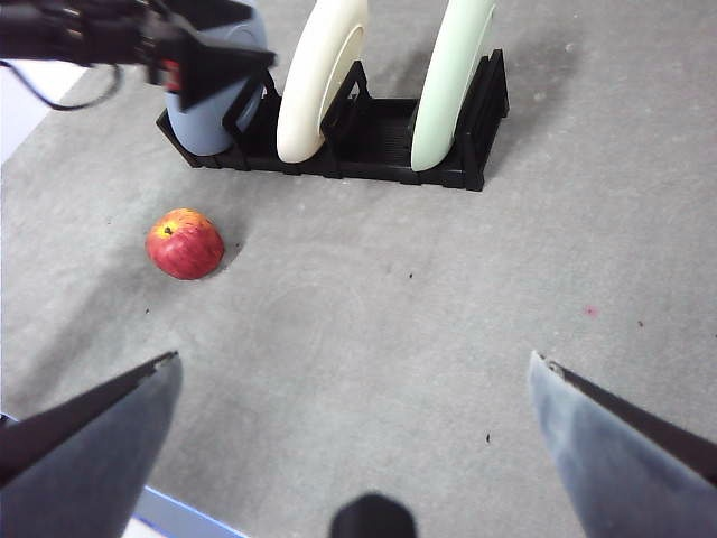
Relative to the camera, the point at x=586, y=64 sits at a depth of 55.6cm.
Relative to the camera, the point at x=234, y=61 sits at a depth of 44.1cm.
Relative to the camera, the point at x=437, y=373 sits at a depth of 42.1cm.
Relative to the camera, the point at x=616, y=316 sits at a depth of 40.0cm.
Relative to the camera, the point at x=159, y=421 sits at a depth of 11.4cm.
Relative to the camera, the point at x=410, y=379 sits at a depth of 42.6cm.
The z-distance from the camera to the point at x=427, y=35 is 67.7cm.
